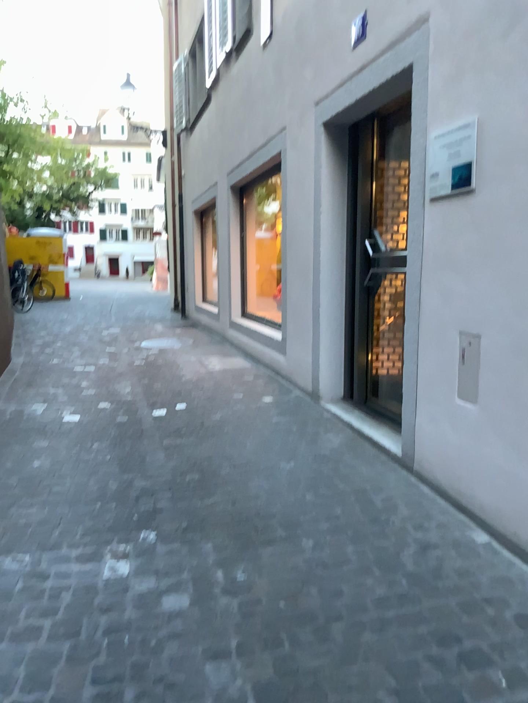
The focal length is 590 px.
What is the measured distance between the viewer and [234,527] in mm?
2641

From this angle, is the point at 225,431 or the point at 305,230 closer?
the point at 225,431

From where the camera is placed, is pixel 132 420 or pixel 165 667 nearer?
pixel 165 667

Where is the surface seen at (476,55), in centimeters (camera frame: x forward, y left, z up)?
(242, -88, 119)

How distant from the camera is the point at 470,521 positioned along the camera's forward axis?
2.60 m

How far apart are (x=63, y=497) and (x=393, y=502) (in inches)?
64.8

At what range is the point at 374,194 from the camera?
13.1ft

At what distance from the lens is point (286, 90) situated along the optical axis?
4715 mm

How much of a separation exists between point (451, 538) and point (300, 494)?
78 centimetres

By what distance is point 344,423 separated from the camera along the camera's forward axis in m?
4.09

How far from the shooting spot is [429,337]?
2.87m

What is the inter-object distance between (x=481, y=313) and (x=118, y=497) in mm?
1954

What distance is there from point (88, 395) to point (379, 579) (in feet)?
11.1

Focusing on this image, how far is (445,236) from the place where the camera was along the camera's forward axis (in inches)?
107

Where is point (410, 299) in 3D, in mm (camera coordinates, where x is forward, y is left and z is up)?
(2898, -727, 220)

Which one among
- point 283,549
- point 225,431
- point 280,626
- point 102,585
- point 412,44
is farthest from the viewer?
point 225,431

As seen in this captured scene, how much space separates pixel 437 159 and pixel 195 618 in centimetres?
220

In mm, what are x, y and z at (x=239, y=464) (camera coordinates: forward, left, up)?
(3400, 137, -700)

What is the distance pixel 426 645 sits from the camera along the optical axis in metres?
1.84

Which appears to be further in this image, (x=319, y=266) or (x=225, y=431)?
(x=319, y=266)

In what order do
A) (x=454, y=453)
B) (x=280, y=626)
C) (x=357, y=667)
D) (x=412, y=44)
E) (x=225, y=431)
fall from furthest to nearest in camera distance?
(x=225, y=431) > (x=412, y=44) > (x=454, y=453) > (x=280, y=626) > (x=357, y=667)

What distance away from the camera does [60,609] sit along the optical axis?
206cm

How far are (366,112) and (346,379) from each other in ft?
6.09
